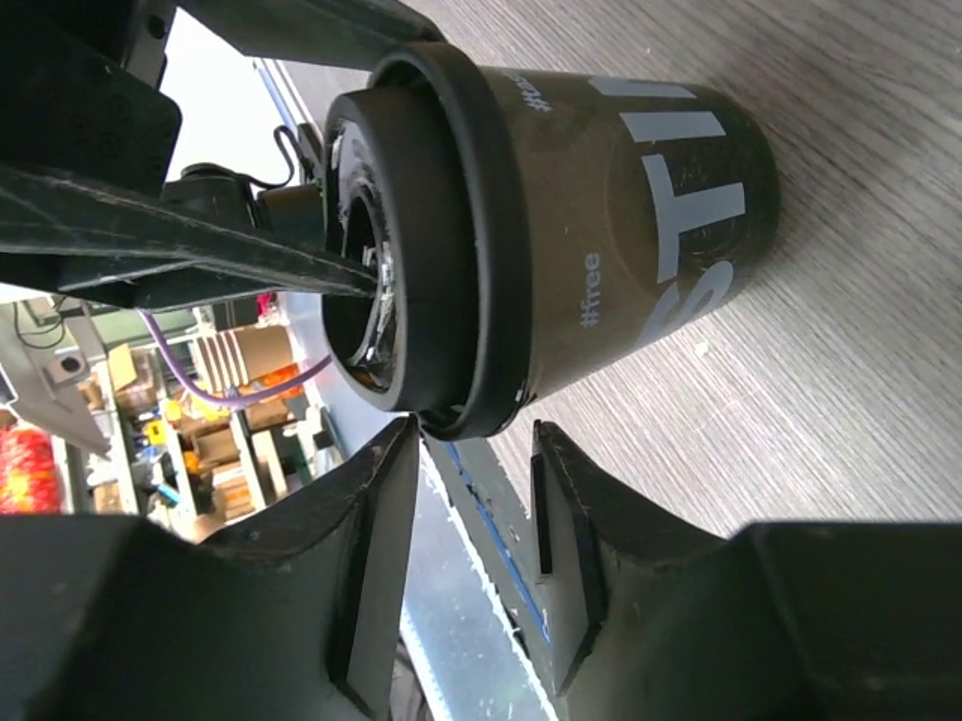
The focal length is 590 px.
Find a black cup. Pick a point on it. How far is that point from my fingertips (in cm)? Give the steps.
Where the fingertips would meet: at (472, 431), depth ≈ 14.9 cm
Black cup: at (549, 218), depth ≈ 10.8 cm
Ahead = object depth − fingertip depth = 10.8 − 14.9 = -4.1 cm
Right of the fingertips ≈ 1.5 cm
Down from the fingertips ≈ -4.4 cm
Distance = √(ahead² + right² + down²) = √((-4.1)² + 1.5² + (-4.4)²) = 6.2 cm
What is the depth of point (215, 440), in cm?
350.3
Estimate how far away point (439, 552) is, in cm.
54.1
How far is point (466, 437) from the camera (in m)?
0.129
